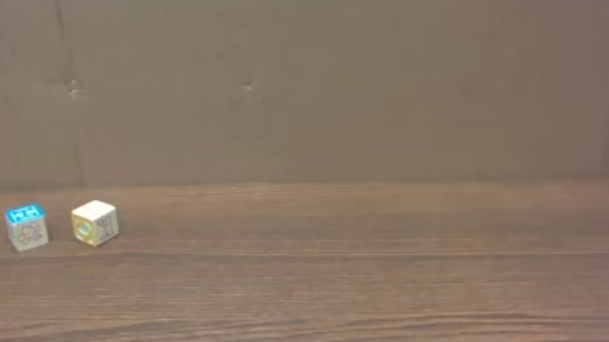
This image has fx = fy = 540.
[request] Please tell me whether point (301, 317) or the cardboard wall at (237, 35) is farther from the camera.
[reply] the cardboard wall at (237, 35)
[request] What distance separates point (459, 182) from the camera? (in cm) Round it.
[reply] ~65 cm
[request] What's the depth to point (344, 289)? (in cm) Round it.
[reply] ~44 cm
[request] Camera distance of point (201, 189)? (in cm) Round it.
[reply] ~61 cm
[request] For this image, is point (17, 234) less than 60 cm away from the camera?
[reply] yes
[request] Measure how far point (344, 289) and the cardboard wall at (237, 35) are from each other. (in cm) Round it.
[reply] ~29 cm
